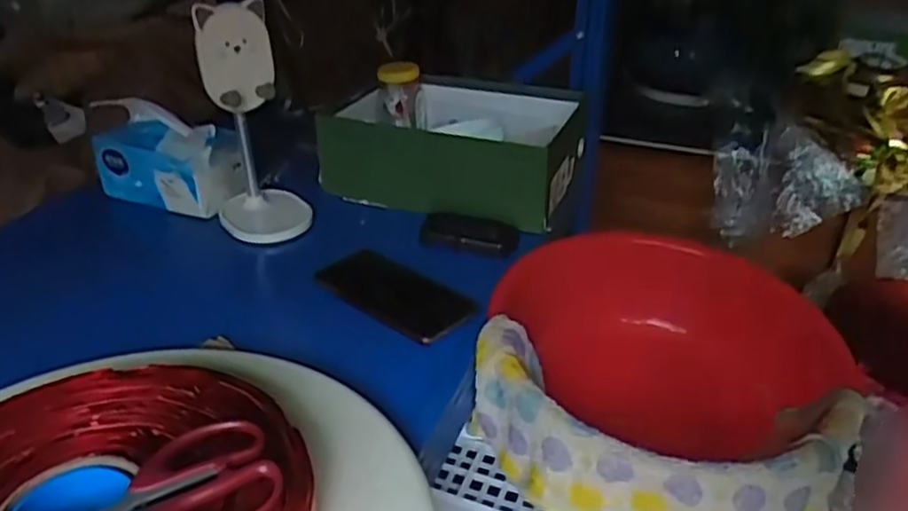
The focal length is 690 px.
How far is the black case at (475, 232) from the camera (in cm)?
79.2
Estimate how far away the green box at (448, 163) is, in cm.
91.7
